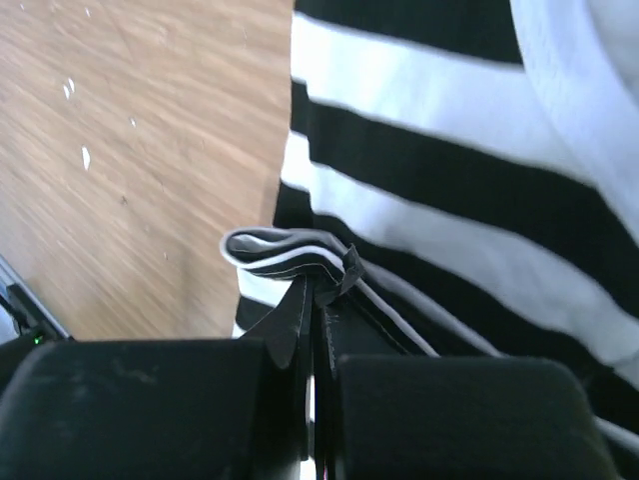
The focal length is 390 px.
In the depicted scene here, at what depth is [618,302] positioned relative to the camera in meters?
0.096

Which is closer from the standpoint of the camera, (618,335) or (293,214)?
(618,335)

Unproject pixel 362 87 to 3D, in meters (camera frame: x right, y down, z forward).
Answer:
(0.012, -0.043, 0.110)

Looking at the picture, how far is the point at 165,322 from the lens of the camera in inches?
10.24

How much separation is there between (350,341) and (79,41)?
0.236 m

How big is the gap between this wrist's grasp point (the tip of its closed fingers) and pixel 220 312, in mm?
88

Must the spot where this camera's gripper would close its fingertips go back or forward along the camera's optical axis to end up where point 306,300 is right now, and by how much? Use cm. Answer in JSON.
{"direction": "back", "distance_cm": 3.5}

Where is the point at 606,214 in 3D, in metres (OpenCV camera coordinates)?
(0.066, -0.006, 0.090)

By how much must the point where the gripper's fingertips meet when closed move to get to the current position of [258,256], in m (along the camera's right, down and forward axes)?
(-0.020, -0.012, -0.006)

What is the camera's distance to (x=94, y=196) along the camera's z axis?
266 millimetres

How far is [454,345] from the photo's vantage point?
124 mm

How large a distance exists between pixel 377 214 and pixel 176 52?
0.122 m

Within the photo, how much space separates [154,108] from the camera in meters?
0.195

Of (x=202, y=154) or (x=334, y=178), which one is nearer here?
(x=334, y=178)

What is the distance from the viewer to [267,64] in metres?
0.144

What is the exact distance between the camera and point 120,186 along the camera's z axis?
0.785ft

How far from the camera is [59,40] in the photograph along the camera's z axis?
0.230 m

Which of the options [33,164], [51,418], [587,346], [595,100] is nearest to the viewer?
[51,418]

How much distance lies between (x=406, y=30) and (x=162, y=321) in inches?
9.22

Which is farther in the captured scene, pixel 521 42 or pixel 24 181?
pixel 24 181

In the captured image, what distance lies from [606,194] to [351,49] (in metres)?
0.073

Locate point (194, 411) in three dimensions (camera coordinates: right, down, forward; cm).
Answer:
(-1.0, 1.4, 3.1)

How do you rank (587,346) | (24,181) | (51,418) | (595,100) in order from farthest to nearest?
1. (24,181)
2. (587,346)
3. (595,100)
4. (51,418)

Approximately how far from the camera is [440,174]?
0.108 meters

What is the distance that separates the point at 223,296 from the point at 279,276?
0.076 metres

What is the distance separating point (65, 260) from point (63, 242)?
0.070 ft

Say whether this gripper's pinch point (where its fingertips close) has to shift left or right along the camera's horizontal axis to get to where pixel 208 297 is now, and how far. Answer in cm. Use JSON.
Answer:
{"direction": "left", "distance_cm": 6.0}
